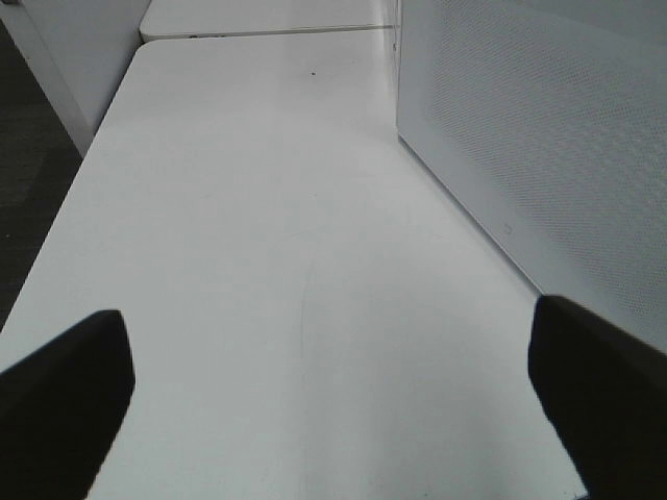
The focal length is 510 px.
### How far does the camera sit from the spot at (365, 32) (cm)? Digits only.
71.3

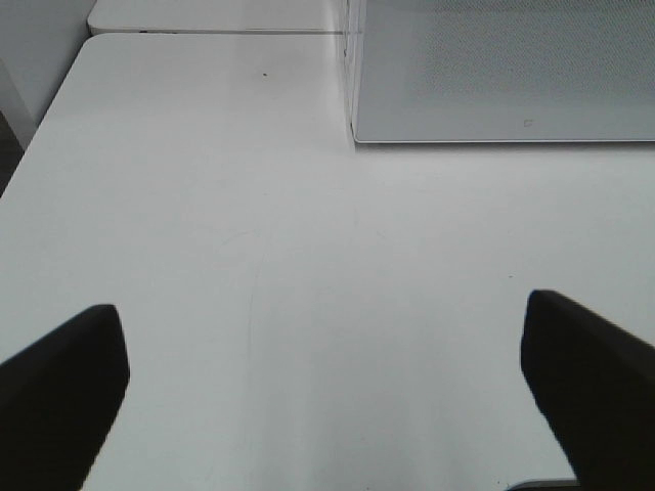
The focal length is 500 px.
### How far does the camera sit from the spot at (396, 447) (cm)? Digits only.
34.3

